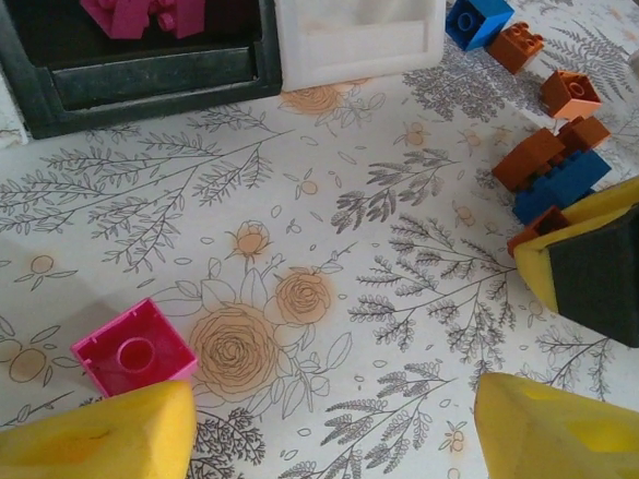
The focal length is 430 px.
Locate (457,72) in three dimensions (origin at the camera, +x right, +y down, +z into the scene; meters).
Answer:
(0.108, -0.131, 0.330)

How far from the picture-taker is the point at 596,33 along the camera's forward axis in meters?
0.43

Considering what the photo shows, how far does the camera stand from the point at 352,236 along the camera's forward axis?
0.761ft

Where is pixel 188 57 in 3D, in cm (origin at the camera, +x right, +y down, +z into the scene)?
(-6.2, -8.6, 20.1)

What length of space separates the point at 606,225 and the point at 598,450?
0.440ft

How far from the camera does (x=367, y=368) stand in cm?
20.0

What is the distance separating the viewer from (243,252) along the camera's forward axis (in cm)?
21.0

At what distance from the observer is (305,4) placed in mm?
313

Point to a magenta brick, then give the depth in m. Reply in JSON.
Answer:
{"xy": [133, 355], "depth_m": 0.156}

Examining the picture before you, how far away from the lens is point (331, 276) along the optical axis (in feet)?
0.71

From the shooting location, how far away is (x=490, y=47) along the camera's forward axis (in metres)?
0.35

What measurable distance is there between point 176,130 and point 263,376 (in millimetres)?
139

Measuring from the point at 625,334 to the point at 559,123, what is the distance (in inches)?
8.52

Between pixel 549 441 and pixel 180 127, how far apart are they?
224 millimetres

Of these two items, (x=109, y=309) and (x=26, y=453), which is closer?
(x=26, y=453)

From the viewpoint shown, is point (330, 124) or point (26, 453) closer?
point (26, 453)

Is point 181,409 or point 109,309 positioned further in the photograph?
point 109,309

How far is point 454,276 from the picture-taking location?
0.782 feet
